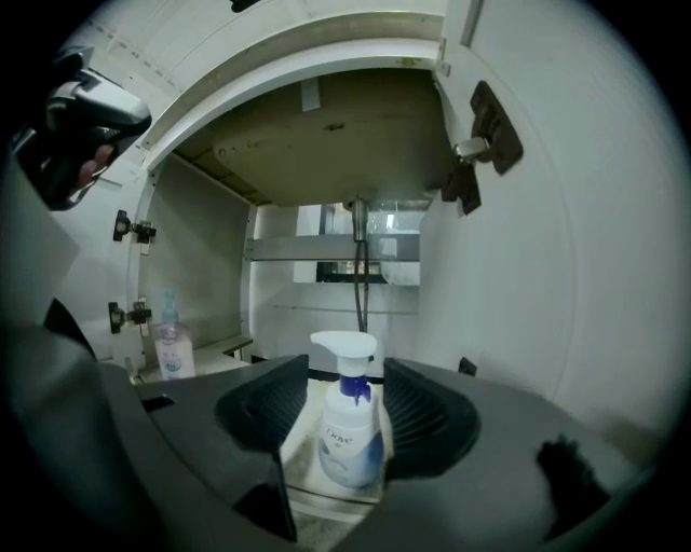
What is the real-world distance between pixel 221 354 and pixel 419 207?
4.036 ft

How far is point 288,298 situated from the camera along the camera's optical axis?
581 millimetres

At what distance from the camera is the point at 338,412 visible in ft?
0.331

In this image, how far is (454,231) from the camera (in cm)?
15.2

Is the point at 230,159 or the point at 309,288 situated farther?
the point at 309,288

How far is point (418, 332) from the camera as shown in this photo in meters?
0.289

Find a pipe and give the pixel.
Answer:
(360,276)

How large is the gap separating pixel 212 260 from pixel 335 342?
52.5 cm

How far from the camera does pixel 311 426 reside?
0.595 feet

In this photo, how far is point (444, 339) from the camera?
0.167 meters

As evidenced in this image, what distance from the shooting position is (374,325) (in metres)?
0.528

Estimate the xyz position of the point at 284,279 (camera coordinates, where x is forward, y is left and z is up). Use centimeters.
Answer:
(58.5, 24.5, -1.1)

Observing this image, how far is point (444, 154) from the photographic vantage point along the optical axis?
20.3 centimetres

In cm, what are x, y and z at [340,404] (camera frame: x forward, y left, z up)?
(10.4, 0.7, -9.7)

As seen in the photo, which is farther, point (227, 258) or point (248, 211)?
point (248, 211)

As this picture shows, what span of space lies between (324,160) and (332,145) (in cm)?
3.7

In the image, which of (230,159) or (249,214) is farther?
(249,214)

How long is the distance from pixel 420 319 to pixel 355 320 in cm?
29.2
